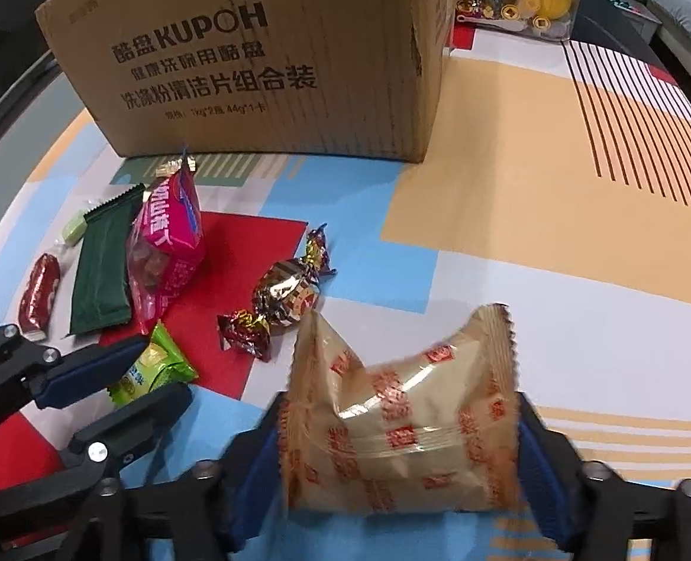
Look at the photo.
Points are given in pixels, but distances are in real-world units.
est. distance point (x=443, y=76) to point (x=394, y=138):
10.3 cm.
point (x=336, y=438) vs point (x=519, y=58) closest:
Point (x=336, y=438).
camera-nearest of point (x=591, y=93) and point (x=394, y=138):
Point (x=394, y=138).
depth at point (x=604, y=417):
10.3 cm.
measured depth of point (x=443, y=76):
22.2 cm.
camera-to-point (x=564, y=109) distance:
19.2 cm.
